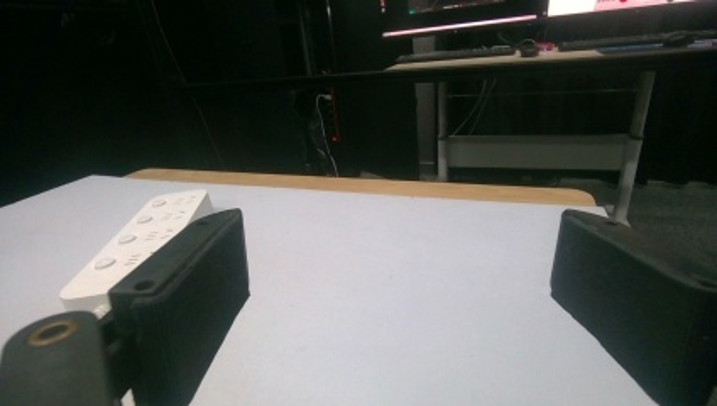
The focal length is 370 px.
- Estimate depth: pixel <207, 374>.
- Roughly 22.7 cm from the viewpoint.
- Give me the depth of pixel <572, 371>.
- Approximately 20.6 cm.
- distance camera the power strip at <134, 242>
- Estimated at 33.8 cm.
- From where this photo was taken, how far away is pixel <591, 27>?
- 152.5 cm, roughly.
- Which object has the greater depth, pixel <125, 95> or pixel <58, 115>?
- It's pixel <125, 95>.
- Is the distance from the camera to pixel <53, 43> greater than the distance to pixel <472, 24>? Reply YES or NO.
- NO.
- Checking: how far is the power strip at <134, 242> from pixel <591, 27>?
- My estimate is 184.2 cm.
